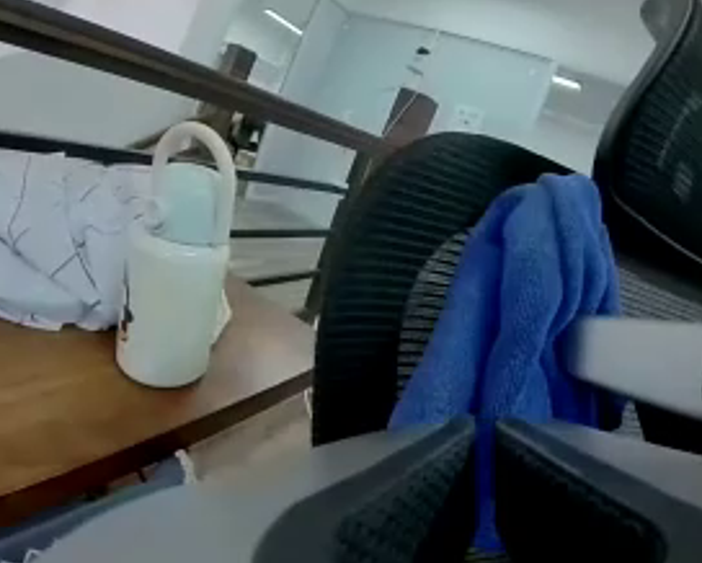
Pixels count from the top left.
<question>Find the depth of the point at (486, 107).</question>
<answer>321 cm</answer>
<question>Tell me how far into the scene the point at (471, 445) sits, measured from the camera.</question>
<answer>10 cm</answer>
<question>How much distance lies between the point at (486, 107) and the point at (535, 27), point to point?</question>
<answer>86 cm</answer>
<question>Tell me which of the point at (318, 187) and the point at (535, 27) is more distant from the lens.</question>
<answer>the point at (535, 27)</answer>
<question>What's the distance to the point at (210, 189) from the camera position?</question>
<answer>31 cm</answer>
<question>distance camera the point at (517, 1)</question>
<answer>251 cm</answer>
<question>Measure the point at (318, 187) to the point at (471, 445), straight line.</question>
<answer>133 cm</answer>
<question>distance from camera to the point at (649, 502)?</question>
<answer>5 cm</answer>
